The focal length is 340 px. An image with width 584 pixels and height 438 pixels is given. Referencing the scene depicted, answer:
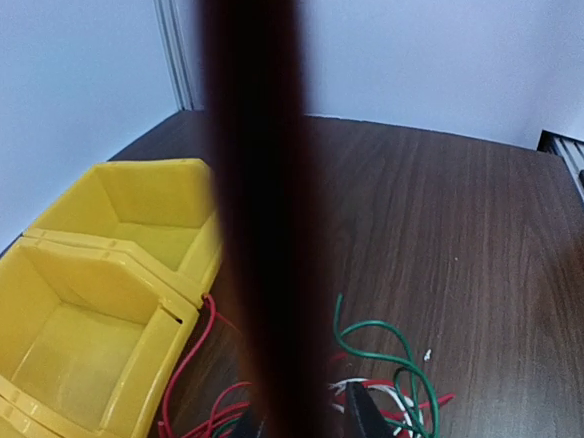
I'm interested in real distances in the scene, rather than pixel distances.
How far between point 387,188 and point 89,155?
48.1 cm

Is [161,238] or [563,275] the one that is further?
[161,238]

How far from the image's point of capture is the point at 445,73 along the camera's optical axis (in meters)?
0.452

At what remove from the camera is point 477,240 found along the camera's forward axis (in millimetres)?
286

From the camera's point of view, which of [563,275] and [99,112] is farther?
[99,112]

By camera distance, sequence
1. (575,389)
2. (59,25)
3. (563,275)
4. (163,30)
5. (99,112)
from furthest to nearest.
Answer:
1. (163,30)
2. (99,112)
3. (59,25)
4. (563,275)
5. (575,389)

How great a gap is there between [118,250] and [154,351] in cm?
7.0

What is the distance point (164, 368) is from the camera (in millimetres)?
187

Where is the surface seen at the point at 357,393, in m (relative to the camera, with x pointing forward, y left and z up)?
(0.082, -0.017, -0.047)

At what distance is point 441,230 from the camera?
301 mm

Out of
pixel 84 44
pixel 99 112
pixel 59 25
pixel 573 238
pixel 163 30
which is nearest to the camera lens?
pixel 573 238

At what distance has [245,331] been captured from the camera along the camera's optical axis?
9.54 inches

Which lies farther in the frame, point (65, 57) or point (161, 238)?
point (65, 57)

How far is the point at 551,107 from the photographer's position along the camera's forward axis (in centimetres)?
40.8

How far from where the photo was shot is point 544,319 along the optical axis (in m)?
0.208

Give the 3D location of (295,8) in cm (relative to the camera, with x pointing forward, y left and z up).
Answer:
(47.6, -0.2, 34.2)

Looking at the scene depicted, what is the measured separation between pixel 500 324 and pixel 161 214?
33.0 cm

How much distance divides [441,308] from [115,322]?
268mm

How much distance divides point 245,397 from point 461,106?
0.505 m

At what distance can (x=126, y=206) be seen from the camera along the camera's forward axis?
339 millimetres

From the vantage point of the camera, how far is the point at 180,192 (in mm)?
310

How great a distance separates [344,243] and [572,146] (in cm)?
44.9

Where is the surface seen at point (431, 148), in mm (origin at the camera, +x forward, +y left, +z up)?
(425, -189, 97)
